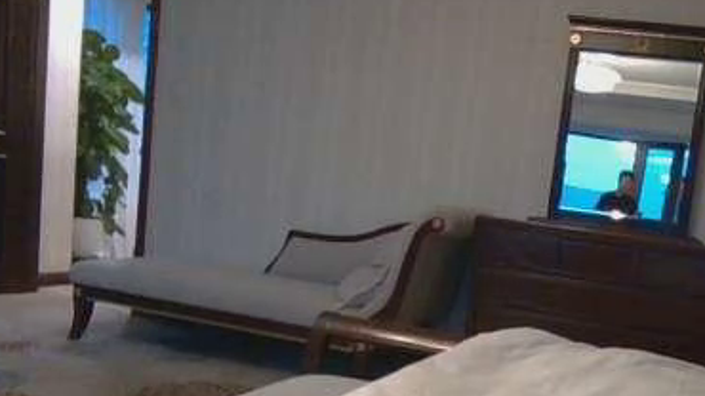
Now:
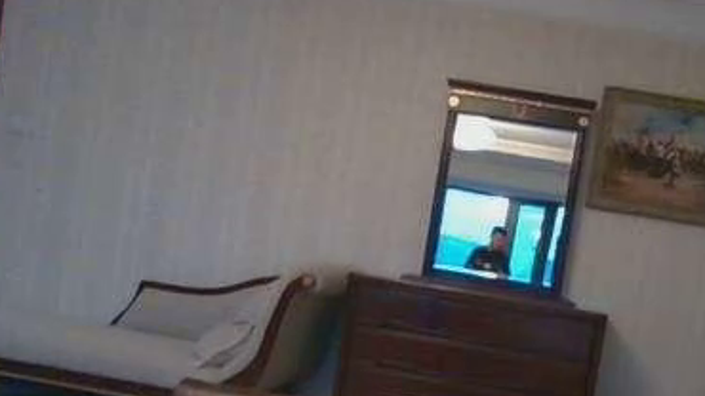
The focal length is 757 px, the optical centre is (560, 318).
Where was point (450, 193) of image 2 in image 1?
[576, 136]
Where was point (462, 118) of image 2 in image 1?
[584, 57]
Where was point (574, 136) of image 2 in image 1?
[699, 67]
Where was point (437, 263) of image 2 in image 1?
[562, 204]
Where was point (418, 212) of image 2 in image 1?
[542, 154]
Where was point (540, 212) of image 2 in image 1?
[669, 154]
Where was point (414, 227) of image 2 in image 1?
[539, 169]
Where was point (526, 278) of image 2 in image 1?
[656, 217]
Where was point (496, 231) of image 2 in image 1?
[624, 174]
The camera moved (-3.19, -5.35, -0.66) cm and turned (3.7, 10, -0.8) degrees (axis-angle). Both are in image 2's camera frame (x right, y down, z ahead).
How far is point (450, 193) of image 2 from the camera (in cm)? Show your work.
Match in image 1: (576, 136)
Lens distortion: small
Corrected for the turn = (576, 136) rotated by (-3.7, -10, 0.8) degrees = (446, 185)
Shift in y = 185 - 193 = -8 px, too small to triangulate
Depth ≈ 369.1 cm
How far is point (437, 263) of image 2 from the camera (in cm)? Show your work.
Match in image 1: (562, 204)
Lens distortion: small
Corrected for the turn = (562, 204) rotated by (-3.7, -10, 0.8) degrees = (430, 252)
Shift in y = 252 - 263 = -11 px
Pixels from centre = 252 - 318 = -66 px
Depth = (focal length * move down - pixels from centre * move ahead) / shift = (757 * (-5.35) - (-66) * (-0.66)) / (-11) = (-4049.95 - 43.56) / (-11) = -4093.51 / (-11) = 372.1 cm
